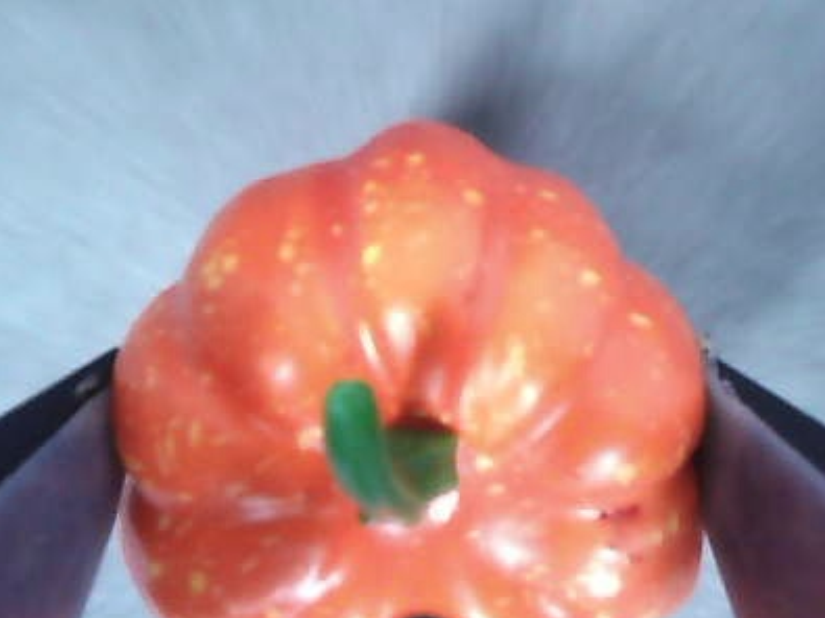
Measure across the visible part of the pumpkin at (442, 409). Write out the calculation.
Actual size: about 6.4 cm
Opposite edges: (113, 409), (702, 409)
Size in the image = 702 - 113 = 589 px
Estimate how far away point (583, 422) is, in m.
0.10
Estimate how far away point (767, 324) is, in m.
0.20
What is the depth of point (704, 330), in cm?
20.3
